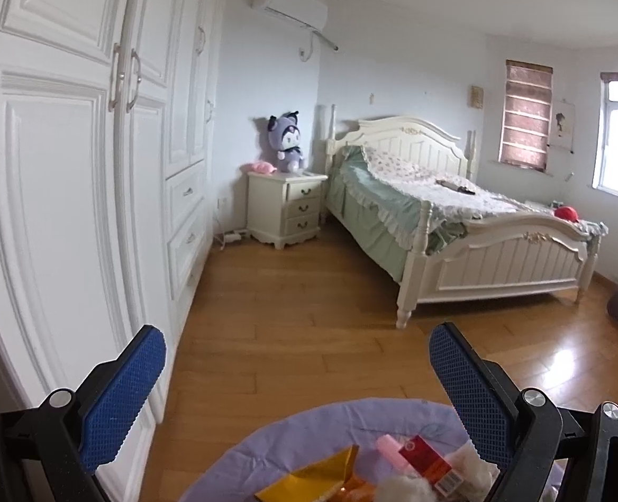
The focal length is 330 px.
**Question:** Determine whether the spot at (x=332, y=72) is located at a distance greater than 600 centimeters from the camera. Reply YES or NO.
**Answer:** NO

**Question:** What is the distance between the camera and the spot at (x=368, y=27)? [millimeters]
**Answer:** 2961 millimeters

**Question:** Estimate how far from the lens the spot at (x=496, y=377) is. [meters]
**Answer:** 0.079 meters

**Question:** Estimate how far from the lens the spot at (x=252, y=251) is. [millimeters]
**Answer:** 2595 millimeters

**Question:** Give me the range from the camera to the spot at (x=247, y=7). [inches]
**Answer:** 86.2 inches

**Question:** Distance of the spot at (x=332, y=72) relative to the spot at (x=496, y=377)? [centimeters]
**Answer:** 355.6 centimeters

